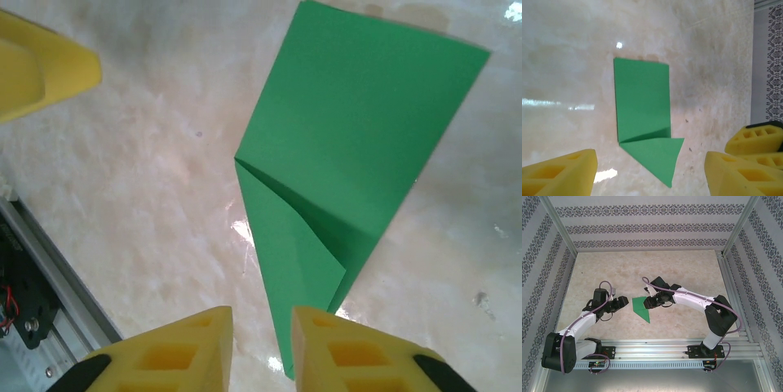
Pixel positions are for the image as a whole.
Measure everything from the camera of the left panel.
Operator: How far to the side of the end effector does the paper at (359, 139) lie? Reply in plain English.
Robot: Estimate: 1.9 inches right.
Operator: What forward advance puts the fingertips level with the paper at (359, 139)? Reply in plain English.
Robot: Close to 3.6 inches.
